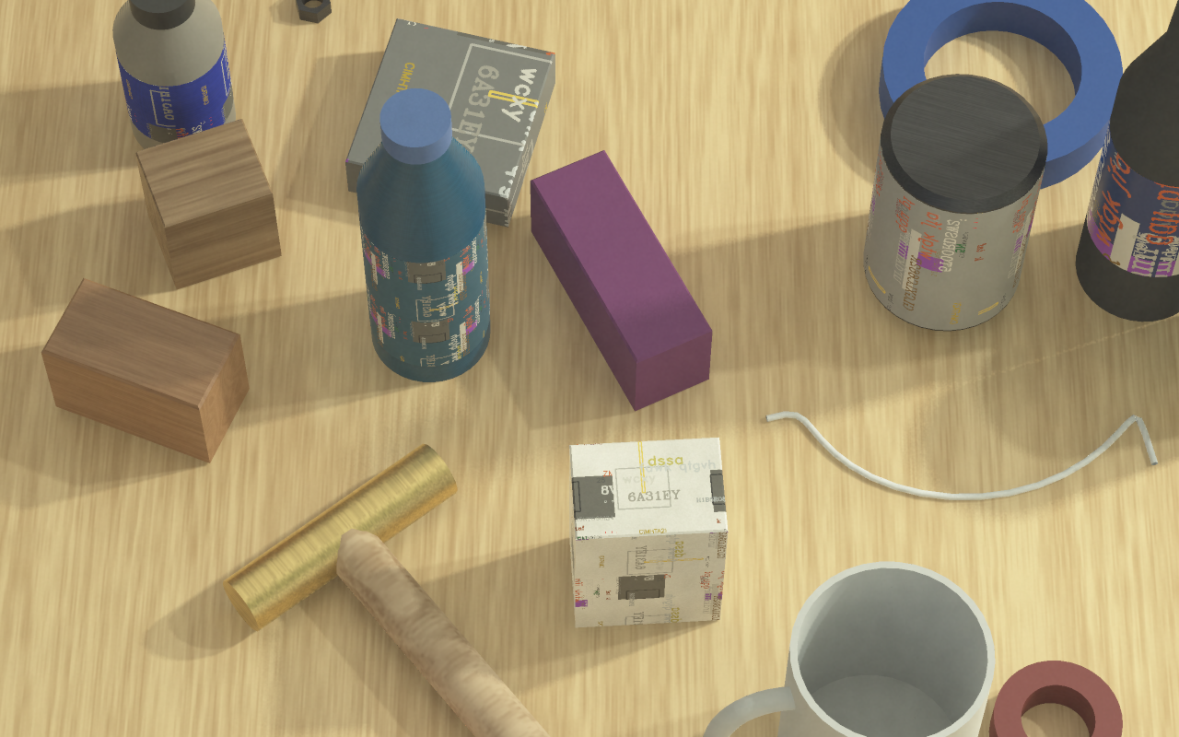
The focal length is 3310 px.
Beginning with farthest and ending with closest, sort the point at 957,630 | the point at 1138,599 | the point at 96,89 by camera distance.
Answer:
the point at 96,89
the point at 1138,599
the point at 957,630

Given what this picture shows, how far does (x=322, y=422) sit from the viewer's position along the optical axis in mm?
1518

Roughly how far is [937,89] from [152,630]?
1.389 ft

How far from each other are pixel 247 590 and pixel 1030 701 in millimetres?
344

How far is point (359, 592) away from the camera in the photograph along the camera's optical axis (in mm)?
1455

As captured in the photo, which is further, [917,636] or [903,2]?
[903,2]

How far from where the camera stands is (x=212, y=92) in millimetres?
1554

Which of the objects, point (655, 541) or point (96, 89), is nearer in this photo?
point (655, 541)

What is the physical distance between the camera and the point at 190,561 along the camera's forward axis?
148.3cm

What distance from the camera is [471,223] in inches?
56.34

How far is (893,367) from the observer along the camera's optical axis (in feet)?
5.034

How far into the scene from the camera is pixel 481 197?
1.433 metres

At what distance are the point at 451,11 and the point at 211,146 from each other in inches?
6.61

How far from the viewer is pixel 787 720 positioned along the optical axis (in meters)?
1.374

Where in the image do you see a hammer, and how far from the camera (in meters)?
[385,589], 1.448 meters

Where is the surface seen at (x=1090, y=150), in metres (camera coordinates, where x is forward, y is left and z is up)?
(1.580, -0.239, 0.104)

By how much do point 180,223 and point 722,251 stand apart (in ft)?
0.838

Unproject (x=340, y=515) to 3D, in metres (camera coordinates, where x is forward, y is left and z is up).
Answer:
(1.465, 0.110, -0.065)
